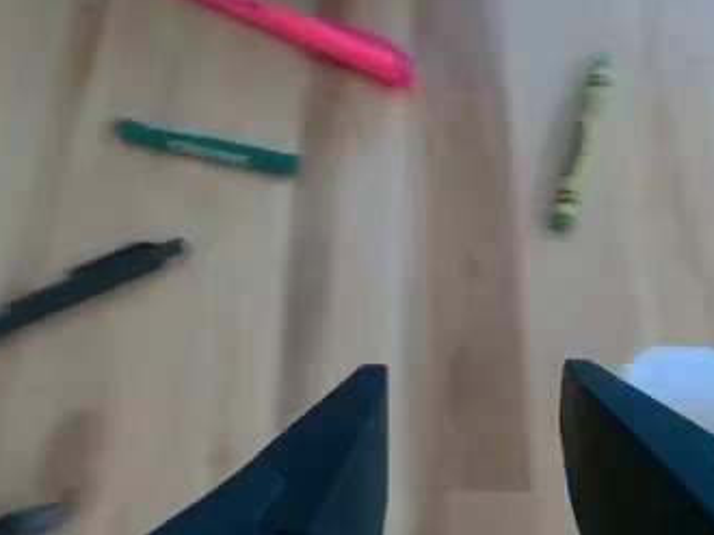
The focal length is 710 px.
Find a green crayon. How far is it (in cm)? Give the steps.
Location: (139, 135)
Endpoints: (113, 128), (297, 167)
Size in pixels = sqrt((297 - 113)^2 + (167 - 128)^2) = 188 px
Real size: about 7.5 cm
Distance = focal length * real size / size in pixels = 710 * 7.5 / 188 = 28.3 cm
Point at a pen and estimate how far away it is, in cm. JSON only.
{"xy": [115, 269], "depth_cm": 25.1}
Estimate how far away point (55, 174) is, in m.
0.272
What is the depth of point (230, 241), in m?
0.265
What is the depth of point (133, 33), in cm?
30.3
